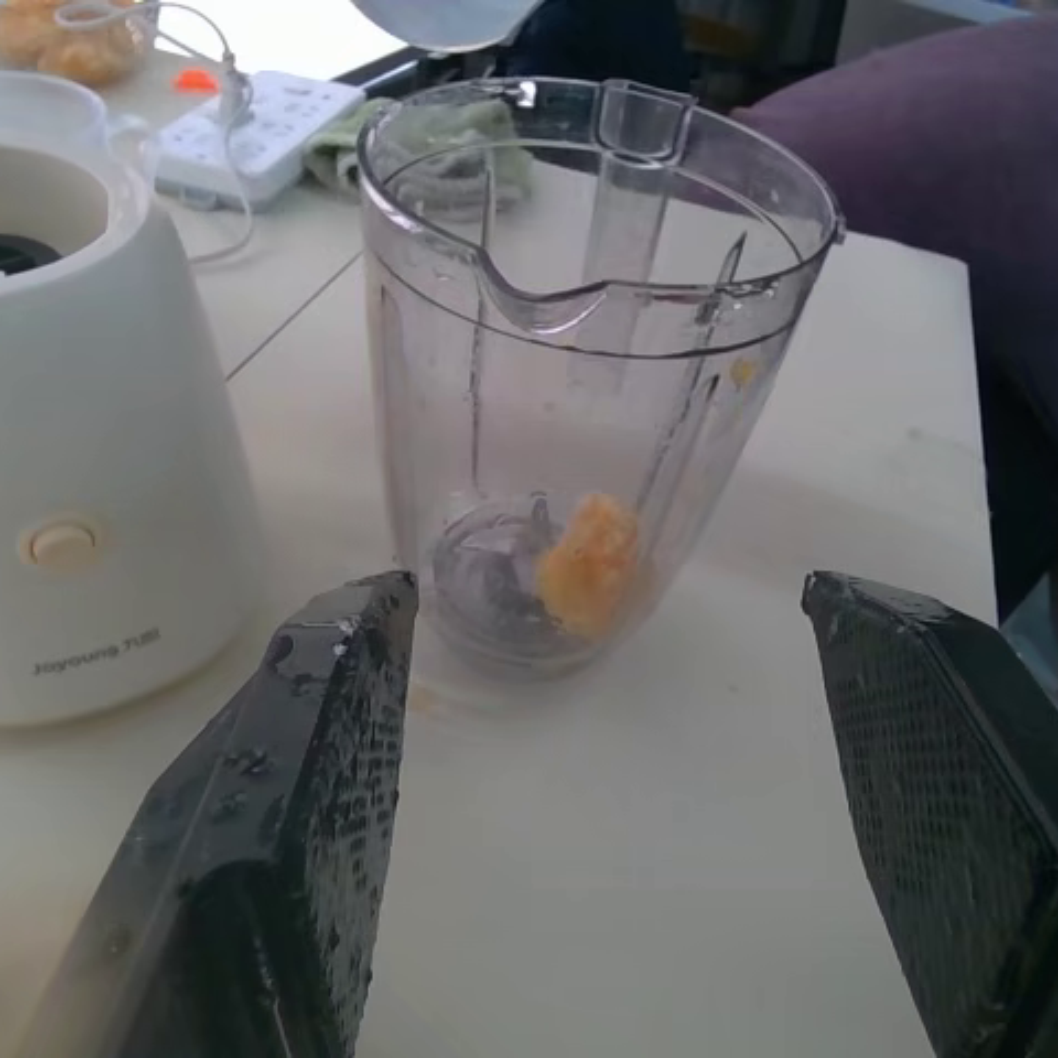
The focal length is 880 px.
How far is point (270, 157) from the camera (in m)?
0.538
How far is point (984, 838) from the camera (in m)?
0.063
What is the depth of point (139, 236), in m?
0.234
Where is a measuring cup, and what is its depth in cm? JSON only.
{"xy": [598, 254], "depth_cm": 29.4}
